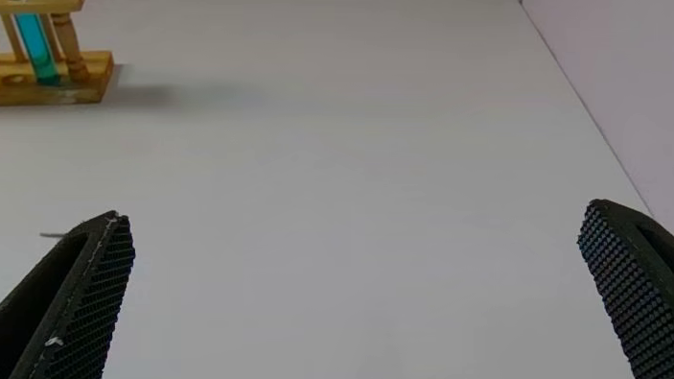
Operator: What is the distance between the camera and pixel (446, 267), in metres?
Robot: About 0.385 meters.
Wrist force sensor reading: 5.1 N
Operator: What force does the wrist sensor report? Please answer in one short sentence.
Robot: The wrist force sensor reports 5.1 N.
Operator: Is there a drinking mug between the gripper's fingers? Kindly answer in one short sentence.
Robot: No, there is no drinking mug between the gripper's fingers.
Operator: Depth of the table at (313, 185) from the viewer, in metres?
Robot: About 0.446 meters.
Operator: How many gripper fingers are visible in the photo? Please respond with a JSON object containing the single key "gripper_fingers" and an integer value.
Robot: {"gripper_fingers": 2}
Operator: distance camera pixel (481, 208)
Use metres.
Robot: About 0.436 meters.
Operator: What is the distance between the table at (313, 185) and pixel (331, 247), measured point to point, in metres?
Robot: About 0.067 meters.
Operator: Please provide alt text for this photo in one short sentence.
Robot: Two dark, textured gripper fingers over a plain white surface, with part of a wooden object holding something blue at the upper left.
